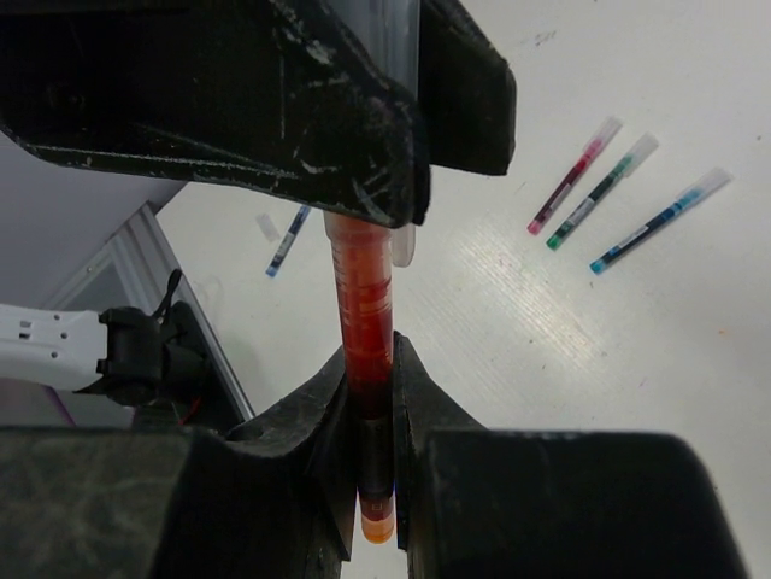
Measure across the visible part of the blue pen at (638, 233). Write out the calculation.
Physical size ≈ 14.4 cm
Edge pixels: (590, 268), (725, 172)
Size in pixels = √((725 - 590)² + (268 - 172)²) = 166 px
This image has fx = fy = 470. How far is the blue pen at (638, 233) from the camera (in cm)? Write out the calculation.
Depth = focal length · physical size / size in pixels = 470 · 14.4 / 166 = 40.8 cm
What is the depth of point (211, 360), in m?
0.567
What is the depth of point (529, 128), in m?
0.506
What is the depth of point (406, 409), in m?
0.089
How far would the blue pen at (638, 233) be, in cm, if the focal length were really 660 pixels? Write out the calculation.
Depth = focal length · physical size / size in pixels = 660 · 14.4 / 166 = 57.3 cm
